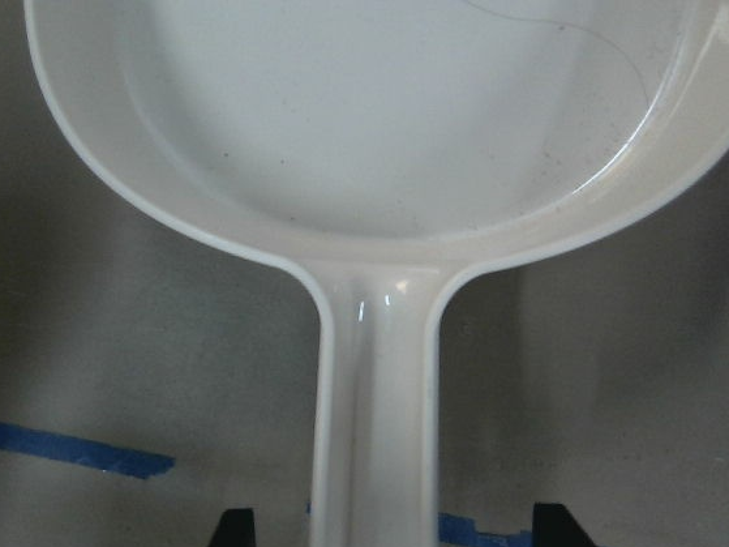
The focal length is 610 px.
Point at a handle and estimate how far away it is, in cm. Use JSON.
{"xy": [376, 437], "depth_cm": 15.2}
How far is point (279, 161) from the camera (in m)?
0.217
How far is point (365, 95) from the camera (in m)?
0.214
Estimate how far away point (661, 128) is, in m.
0.188
